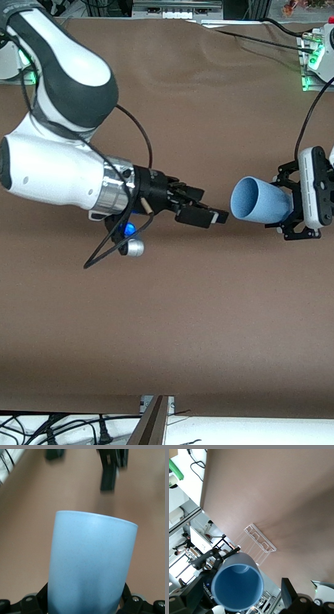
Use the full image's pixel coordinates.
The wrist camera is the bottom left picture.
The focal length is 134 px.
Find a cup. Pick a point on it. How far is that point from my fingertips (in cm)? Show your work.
Where the fingertips would meet: pixel (87, 583), depth: about 16.4 cm
Cup: pixel (91, 562), depth: about 9.6 cm
Ahead = object depth - fingertip depth = 9.6 - 16.4 = -6.8 cm
Right of the fingertips: about 0.7 cm
Down from the fingertips: about -4.1 cm
Total distance = sqrt(ahead^2 + right^2 + down^2) = sqrt((-6.8)^2 + 0.7^2 + (-4.1)^2) = 8.0 cm
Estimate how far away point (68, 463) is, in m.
0.77
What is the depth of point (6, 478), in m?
0.60
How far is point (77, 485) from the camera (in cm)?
69.1
